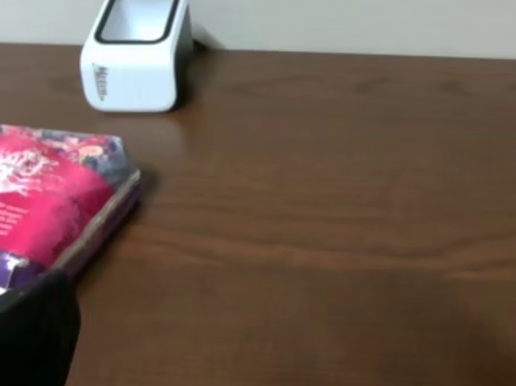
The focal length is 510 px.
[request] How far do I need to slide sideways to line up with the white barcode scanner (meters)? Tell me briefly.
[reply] It comes to 0.172 meters left.
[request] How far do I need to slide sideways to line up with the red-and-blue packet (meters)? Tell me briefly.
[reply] It comes to 0.176 meters left.
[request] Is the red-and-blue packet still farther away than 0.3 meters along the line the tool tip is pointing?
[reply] no
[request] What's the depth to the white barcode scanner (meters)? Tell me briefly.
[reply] It's roughly 0.463 meters from the lens.
